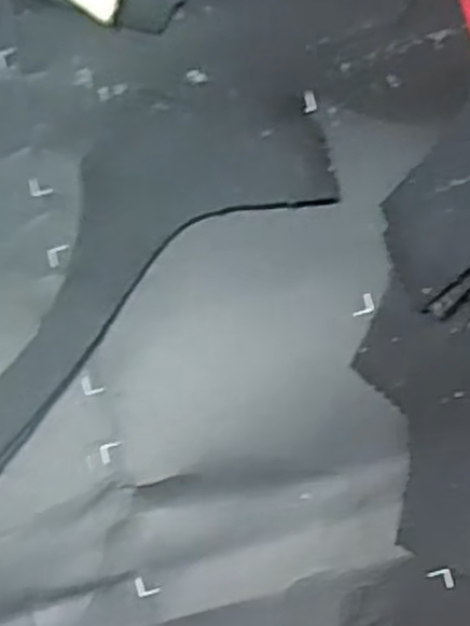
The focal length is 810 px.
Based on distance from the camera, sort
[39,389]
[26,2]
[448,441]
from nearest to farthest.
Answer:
[448,441], [39,389], [26,2]

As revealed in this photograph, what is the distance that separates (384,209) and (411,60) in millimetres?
54

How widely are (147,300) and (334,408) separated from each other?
74mm

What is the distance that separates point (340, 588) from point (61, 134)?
18.2 centimetres

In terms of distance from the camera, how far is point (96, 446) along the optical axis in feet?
0.916

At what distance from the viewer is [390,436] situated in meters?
0.263

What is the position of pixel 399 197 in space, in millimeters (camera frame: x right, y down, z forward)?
(55, -37, 275)

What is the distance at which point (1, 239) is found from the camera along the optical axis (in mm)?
301

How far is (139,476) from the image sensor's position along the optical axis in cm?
27.5

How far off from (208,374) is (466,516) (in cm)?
9.9

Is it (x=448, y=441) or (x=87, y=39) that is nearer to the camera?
(x=448, y=441)

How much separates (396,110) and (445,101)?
0.65 inches

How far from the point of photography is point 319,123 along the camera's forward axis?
0.948 ft

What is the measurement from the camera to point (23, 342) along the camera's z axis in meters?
0.288

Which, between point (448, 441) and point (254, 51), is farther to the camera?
point (254, 51)

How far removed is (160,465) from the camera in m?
0.275

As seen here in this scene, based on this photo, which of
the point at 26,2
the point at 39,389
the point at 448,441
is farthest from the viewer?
the point at 26,2

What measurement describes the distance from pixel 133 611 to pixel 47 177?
15.2 cm

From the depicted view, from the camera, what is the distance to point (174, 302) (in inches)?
11.21

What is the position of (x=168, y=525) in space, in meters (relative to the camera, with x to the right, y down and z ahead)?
(-0.023, 0.072, 0.271)

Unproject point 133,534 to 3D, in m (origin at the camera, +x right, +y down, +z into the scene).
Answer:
(-0.035, 0.075, 0.272)

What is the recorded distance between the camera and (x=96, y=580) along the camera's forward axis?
10.61 inches

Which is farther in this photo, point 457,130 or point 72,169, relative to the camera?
point 72,169
